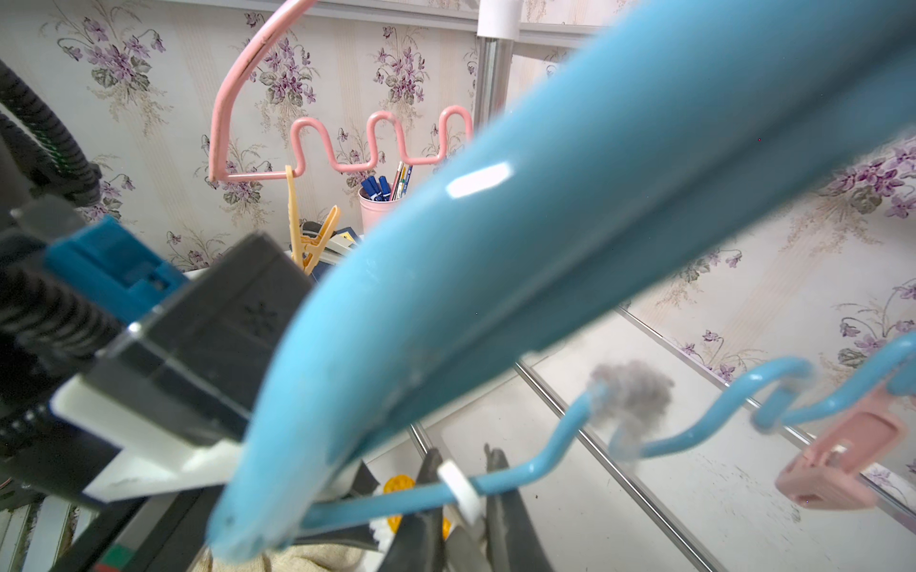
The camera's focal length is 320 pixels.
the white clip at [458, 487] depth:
7.8 cm.
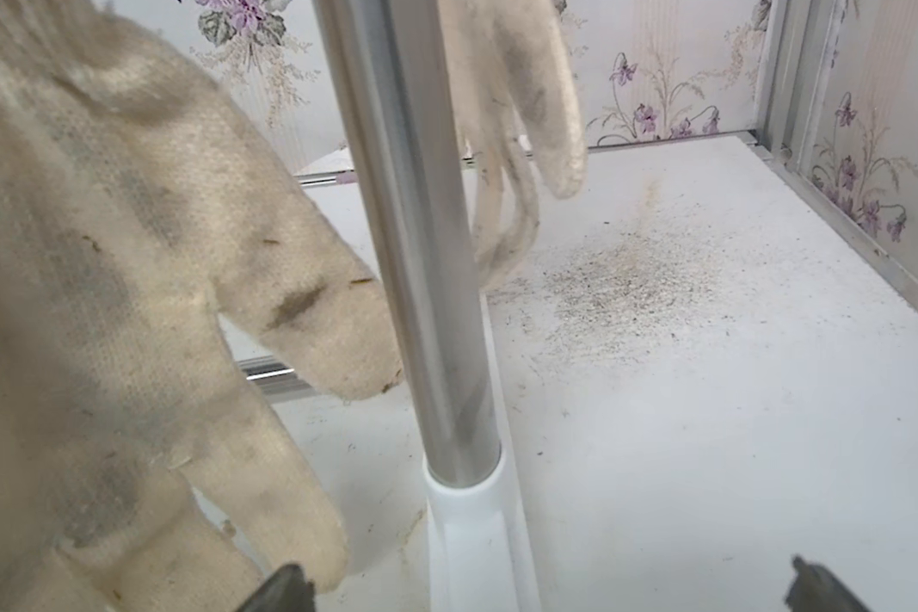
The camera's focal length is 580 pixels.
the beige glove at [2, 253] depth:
11.0 cm.
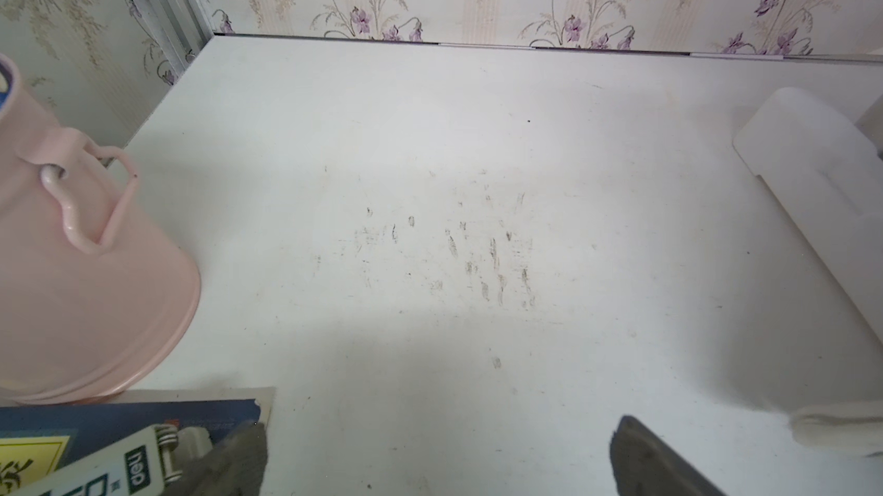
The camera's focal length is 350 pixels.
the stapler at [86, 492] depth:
10.9 cm.
